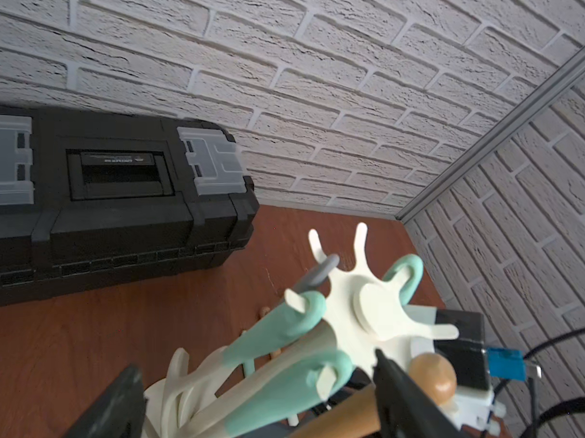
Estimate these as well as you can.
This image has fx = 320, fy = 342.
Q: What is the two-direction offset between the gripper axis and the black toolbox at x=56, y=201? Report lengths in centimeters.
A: 23.5 centimeters left / 9.2 centimeters down
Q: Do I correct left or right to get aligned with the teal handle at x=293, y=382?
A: right
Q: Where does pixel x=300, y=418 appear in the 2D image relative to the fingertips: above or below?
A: below
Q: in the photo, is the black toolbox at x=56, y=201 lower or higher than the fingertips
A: higher
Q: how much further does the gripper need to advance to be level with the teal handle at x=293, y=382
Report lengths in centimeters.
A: 4.3 centimeters
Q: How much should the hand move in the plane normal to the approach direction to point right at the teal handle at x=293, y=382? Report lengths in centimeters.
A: 1.6 centimeters right / 6.9 centimeters down
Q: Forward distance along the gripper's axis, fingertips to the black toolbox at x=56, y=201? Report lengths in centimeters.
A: 26.2 centimeters
